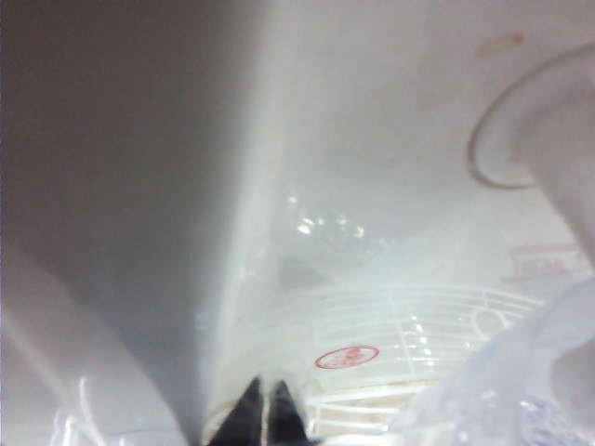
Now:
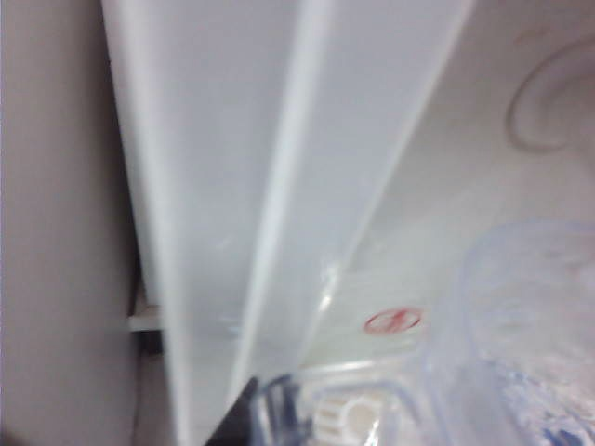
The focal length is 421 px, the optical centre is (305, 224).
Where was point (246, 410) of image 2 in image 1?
on the gripper
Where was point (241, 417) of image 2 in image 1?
on the gripper
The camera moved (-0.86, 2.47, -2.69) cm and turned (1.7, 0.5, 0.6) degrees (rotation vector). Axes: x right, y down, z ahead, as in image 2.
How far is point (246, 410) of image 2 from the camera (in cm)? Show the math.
In image 1: it moves with the camera, so can't triangulate
Estimated depth ≈ 8.3 cm
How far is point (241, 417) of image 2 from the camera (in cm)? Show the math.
In image 1: it moves with the camera, so can't triangulate
Estimated depth ≈ 8.1 cm
